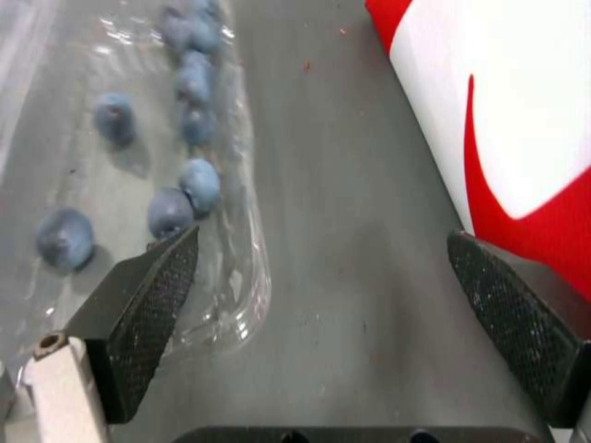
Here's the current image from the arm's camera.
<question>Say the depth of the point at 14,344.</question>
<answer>Maybe 115 millimetres.</answer>
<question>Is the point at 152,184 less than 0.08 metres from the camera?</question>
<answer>nope</answer>
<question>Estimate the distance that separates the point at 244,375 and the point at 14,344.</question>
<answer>roughly 89 millimetres</answer>
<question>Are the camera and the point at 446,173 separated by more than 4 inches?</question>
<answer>yep</answer>
